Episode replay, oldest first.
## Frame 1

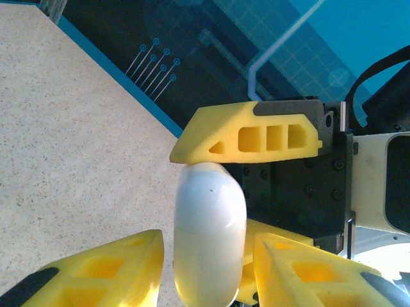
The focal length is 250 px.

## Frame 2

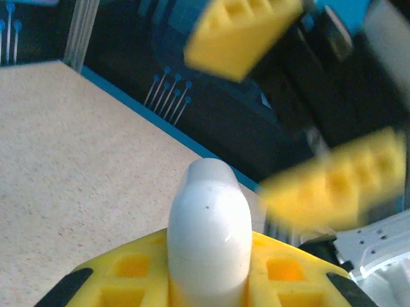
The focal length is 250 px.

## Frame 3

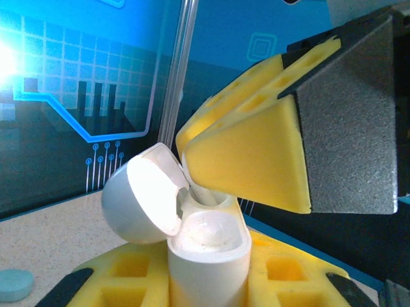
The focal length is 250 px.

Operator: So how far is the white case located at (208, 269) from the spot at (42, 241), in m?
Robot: around 0.551 m
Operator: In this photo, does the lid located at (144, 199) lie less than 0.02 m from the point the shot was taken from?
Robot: no
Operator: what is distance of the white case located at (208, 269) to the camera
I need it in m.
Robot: around 0.052 m
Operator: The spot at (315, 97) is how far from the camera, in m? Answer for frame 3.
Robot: around 0.063 m
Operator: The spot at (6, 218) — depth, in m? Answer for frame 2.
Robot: around 0.333 m
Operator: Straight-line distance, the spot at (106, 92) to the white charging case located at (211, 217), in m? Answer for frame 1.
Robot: around 0.589 m
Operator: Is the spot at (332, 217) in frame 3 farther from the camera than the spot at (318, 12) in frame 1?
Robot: yes
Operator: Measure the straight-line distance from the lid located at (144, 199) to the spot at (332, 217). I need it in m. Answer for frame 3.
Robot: around 0.697 m
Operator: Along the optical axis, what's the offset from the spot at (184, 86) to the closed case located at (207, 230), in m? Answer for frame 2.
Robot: around -0.639 m
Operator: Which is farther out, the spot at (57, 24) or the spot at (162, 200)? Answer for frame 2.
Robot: the spot at (57, 24)
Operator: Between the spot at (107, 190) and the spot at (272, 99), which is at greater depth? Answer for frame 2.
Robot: the spot at (107, 190)
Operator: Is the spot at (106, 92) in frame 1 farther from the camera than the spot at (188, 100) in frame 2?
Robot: no
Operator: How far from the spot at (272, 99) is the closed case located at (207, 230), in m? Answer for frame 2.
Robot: around 0.141 m
